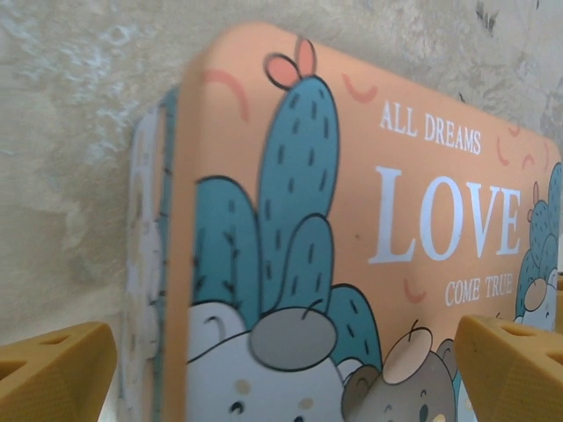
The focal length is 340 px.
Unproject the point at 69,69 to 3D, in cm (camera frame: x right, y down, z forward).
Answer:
(-6.8, -4.5, 11.0)

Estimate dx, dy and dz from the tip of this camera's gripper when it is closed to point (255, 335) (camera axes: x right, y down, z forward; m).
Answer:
(-0.005, -0.010, -0.027)

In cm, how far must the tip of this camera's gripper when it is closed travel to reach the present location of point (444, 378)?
5.5

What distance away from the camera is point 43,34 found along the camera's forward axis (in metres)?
0.106

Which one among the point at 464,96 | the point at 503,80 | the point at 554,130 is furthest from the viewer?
the point at 554,130

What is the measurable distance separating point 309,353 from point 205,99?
56mm

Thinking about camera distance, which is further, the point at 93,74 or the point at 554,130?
the point at 554,130

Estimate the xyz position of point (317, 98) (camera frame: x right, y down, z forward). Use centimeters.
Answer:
(0.8, -2.4, 7.3)

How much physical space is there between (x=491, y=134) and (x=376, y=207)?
0.064 m

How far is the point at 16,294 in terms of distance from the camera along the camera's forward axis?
0.341 feet

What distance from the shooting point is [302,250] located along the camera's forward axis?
7.2cm

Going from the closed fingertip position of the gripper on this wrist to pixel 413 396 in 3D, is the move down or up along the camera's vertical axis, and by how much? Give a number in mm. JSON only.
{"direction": "down", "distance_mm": 19}

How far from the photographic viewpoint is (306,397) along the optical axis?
0.074m

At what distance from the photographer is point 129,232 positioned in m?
0.118

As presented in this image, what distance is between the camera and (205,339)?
0.200 ft

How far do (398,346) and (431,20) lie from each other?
214mm

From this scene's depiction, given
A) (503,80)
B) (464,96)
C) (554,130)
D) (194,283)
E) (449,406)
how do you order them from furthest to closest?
1. (554,130)
2. (503,80)
3. (464,96)
4. (449,406)
5. (194,283)

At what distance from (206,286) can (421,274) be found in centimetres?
6.4

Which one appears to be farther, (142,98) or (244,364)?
(142,98)

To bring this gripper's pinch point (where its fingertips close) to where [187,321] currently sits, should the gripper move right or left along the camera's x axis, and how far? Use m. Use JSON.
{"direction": "left", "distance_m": 0.017}

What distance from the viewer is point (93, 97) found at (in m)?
0.114

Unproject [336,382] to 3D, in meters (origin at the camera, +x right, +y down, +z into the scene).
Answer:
(0.014, 0.040, 0.079)

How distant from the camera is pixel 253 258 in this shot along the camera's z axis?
0.066 meters

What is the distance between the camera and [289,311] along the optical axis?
0.233 feet

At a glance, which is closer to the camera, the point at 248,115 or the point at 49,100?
the point at 248,115

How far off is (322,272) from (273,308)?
0.014m

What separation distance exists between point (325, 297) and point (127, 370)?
72 millimetres
